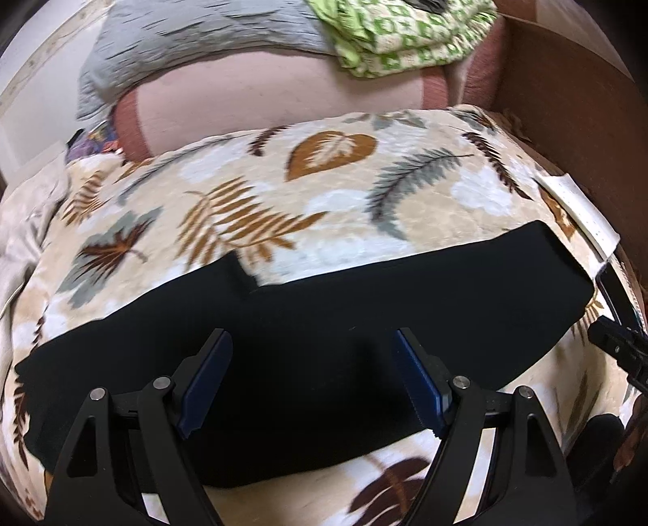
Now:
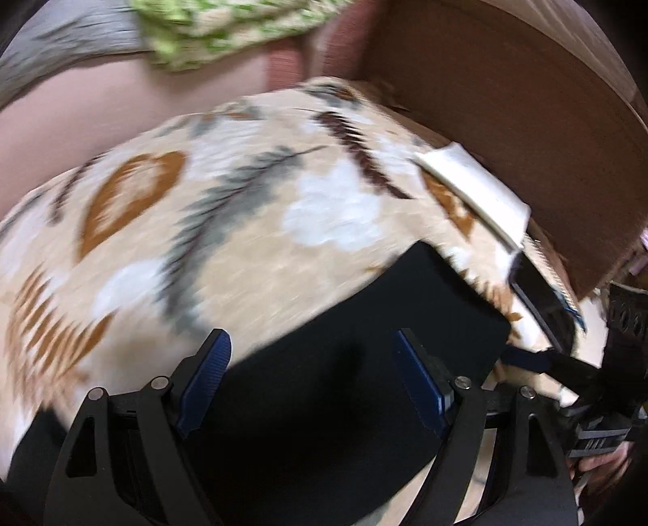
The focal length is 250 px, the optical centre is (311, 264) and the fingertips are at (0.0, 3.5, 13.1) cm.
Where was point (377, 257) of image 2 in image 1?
[509, 224]
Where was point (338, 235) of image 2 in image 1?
[486, 205]
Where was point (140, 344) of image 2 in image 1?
[350, 232]
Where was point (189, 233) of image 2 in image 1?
[387, 183]
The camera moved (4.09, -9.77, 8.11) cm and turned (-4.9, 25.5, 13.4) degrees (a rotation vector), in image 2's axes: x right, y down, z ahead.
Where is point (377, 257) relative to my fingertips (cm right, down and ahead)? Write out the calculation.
Match in image 1: (509, 224)
Lens distortion: too large to triangulate
Depth ≈ 19.8 cm
Right of the camera ≈ 5.4 cm
Down from the camera ≈ -0.5 cm
Offset = (right, down, depth) − fingertips = (5.4, -0.5, 19.8) − (0.0, 3.5, 13.1) = (5.4, -4.0, 6.7) cm
Between the fingers? no
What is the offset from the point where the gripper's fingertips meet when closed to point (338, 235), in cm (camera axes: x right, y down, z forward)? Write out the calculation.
Match in image 1: (486, 205)
Lens distortion: too large to triangulate
Depth ≈ 20.2 cm
Right of the camera = (x − centre x) × depth / focal length = (338 − 311) × 20.2 / 250 = 2.2 cm
Down from the camera = (y − centre y) × depth / focal length = (235 − 264) × 20.2 / 250 = -2.3 cm
Offset = (right, down, depth) − fingertips = (2.2, -2.3, 20.2) − (0.0, 3.5, 13.1) = (2.2, -5.8, 7.1) cm
Between the fingers? no
